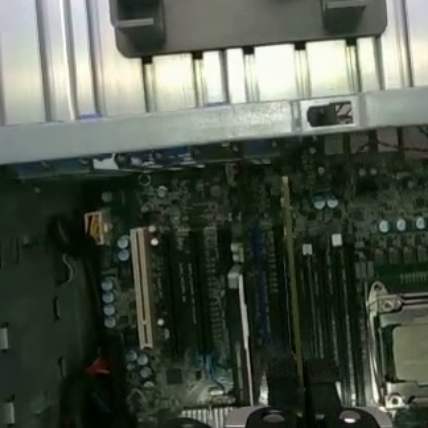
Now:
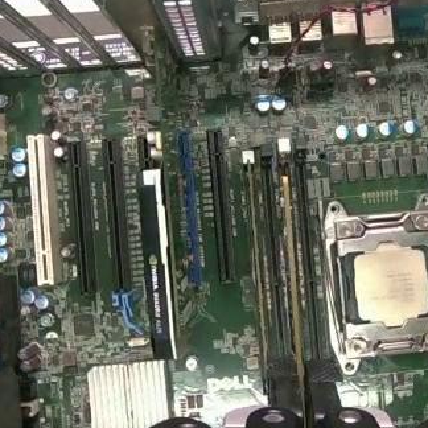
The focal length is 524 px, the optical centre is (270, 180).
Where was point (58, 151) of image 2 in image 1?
[154, 241]
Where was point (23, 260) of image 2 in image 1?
[126, 325]
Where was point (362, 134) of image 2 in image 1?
[401, 228]
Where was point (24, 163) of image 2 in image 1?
[127, 249]
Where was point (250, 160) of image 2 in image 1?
[309, 252]
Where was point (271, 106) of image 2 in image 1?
[326, 204]
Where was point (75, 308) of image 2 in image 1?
[167, 363]
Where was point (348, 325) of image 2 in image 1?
[387, 383]
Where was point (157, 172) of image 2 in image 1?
[240, 276]
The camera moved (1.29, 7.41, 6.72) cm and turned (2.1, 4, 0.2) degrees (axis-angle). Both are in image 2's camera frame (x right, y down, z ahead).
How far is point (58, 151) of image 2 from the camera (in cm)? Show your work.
In image 1: (154, 241)
Lens distortion: small
With the camera's turn undone = (154, 241) rotated by (-2.1, -4, -0.2) degrees = (115, 262)
Parallax in y = 262 - 151 = 111 px
Pixels from centre = 262 - 180 = 82 px
Depth = (focal length * move down - pixels from centre * move ahead) / parallax = (524 * 7.41 - 82 * 6.72) / 111 = (3882.84 - 551.04) / 111 = 3331.8 / 111 = 30.0 cm
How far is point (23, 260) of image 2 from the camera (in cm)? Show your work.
In image 1: (126, 325)
Lens distortion: small
With the camera's turn undone = (126, 325) rotated by (-2.1, -4, -0.2) degrees = (85, 350)
Parallax in y = 350 - 260 = 90 px
Pixels from centre = 350 - 180 = 170 px
Depth = (focal length * move down - pixels from centre * move ahead) / parallax = (524 * 7.41 - 170 * 6.72) / 90 = (3882.84 - 1142.4) / 90 = 2740.44 / 90 = 30.4 cm
